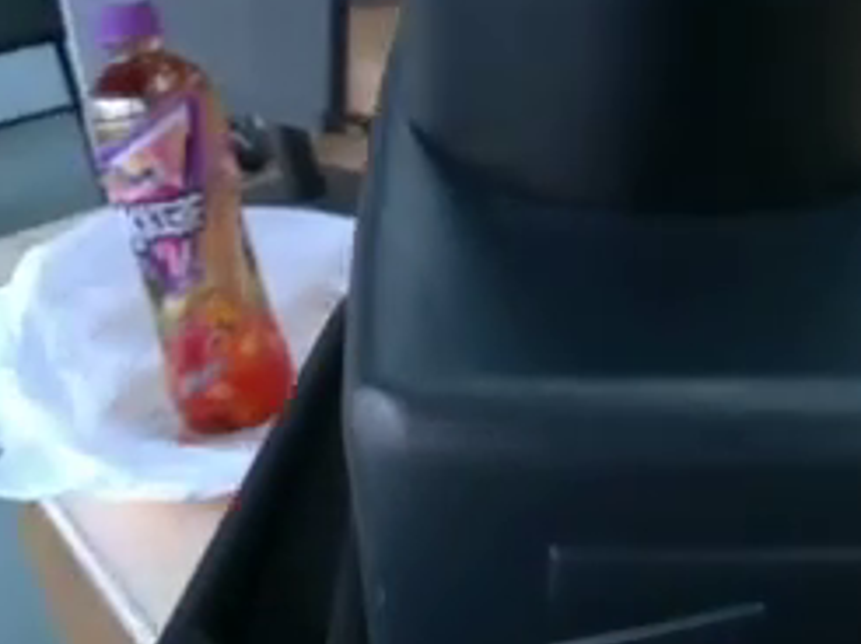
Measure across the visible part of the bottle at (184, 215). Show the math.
Actual span ≈ 5.6 cm
Endpoints: (131, 230), (239, 201)
Apparent span = √((239 - 131)² + (230 - 201)²) = 112 px
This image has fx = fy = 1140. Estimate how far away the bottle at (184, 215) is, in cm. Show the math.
Distance = focal length · actual span / apparent span = 1140 · 5.6 / 112 = 57.0 cm
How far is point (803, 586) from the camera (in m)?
0.062
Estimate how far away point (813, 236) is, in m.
0.067
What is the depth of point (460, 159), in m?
0.071
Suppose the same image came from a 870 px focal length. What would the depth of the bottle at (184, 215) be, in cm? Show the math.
Distance = focal length · actual span / apparent span = 870 · 5.6 / 112 = 43.5 cm
